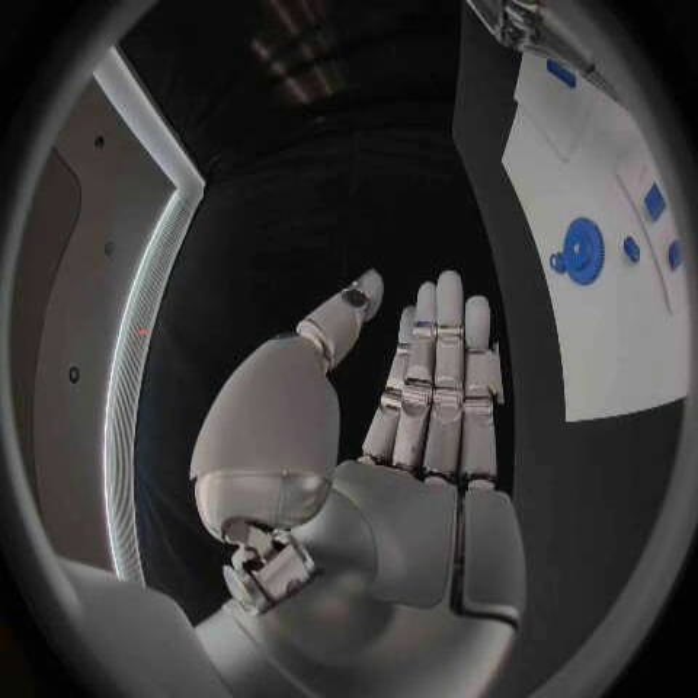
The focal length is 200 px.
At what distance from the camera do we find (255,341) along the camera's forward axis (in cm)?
74.8

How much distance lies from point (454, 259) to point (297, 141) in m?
1.198

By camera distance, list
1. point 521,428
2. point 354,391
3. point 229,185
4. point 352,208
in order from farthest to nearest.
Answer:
point 229,185
point 352,208
point 354,391
point 521,428

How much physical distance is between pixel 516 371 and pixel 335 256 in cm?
67.9

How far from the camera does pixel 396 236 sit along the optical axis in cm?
72.6

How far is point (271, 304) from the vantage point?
0.771 meters

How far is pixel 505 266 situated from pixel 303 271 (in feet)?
2.271

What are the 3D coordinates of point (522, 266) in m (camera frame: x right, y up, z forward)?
(0.306, 0.119, 0.267)

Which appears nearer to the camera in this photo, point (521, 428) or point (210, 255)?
point (521, 428)

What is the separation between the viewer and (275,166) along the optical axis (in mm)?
1010

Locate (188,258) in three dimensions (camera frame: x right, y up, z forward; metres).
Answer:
(-1.105, 0.497, 1.025)

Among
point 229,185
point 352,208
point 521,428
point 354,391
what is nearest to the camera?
point 521,428

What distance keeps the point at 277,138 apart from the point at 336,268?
106.6cm

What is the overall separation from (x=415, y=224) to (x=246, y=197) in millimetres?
1016

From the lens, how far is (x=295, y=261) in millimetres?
795

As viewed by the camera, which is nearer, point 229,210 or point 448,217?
point 448,217

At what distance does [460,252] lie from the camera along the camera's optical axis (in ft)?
2.074

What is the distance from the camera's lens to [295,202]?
2.902 feet

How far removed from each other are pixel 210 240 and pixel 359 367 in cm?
115.5

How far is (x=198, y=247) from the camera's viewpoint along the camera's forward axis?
101.3 cm

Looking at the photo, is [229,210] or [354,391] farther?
[229,210]

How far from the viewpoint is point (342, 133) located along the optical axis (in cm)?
96.1

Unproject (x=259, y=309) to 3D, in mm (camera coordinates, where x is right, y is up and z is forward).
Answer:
(-387, 138, 780)
